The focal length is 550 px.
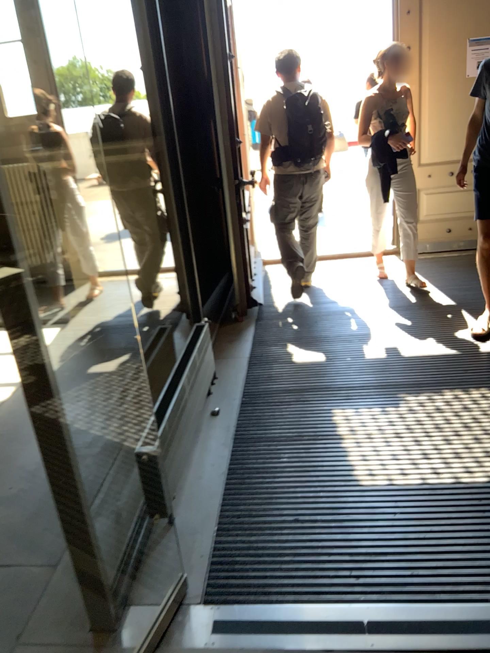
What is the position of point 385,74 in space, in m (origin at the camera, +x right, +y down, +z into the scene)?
(0.98, -1.70, 3.79)

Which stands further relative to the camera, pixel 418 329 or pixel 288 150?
pixel 288 150

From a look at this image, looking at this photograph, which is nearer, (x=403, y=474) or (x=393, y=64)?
(x=403, y=474)

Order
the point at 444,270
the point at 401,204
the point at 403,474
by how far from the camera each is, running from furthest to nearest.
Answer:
the point at 444,270, the point at 401,204, the point at 403,474

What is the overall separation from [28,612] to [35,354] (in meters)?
0.98

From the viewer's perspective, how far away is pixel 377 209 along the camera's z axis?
4246 mm

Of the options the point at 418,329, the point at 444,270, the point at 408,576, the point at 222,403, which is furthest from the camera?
the point at 444,270

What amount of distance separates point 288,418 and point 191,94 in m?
2.75

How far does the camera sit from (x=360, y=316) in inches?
149

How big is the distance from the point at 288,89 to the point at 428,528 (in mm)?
3136

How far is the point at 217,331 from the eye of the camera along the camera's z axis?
3.79 m

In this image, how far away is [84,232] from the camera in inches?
154

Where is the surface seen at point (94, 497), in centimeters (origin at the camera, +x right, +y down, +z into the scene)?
(-58, 69, 212)

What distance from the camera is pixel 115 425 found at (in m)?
2.82

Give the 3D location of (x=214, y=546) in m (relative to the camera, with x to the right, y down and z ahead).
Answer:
(-0.10, 0.80, 1.94)

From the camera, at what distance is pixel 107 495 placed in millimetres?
2211

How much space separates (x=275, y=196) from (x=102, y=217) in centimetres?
128

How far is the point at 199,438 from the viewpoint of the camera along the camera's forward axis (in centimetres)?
259

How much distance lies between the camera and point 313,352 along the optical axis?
3.33 metres

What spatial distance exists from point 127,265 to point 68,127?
101cm

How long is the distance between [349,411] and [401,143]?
2.34 metres

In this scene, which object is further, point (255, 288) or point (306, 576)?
point (255, 288)

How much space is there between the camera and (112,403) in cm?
306
